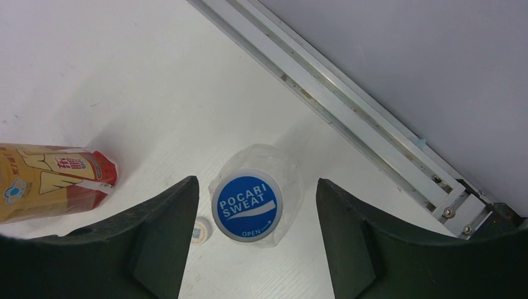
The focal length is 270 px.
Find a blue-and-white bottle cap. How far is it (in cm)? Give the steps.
Pixel: (246, 200)
Opposite edges: (247, 169), (247, 242)
Apparent span = 242 - 169 = 73 px
Actual span ~ 2.9 cm
Depth = focal length * actual span / apparent span = 270 * 2.9 / 73 = 10.7 cm
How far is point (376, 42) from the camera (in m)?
0.26
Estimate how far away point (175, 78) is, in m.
0.34
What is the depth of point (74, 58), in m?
0.35
